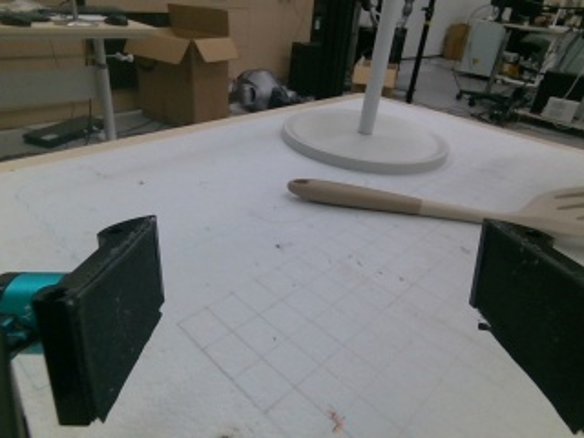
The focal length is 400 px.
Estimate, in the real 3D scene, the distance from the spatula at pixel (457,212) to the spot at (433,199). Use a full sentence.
The actual distance between the spatula at pixel (457,212) and the spot at (433,199) is close to 3.7 centimetres.
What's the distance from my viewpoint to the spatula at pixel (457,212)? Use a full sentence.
From the lens, the spatula at pixel (457,212) is about 35.4 centimetres away.
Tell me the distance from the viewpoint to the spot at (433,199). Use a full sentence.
From the viewpoint of this photo, the spot at (433,199) is 38.7 centimetres away.
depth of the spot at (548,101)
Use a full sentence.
From where the picture was taken, the spot at (548,101) is about 303.1 centimetres away.
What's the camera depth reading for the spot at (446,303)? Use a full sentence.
The scene depth at the spot at (446,303) is 25.7 centimetres.
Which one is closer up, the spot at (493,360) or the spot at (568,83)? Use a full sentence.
In this photo, of the spot at (493,360) and the spot at (568,83), the one closer to the camera is the spot at (493,360).
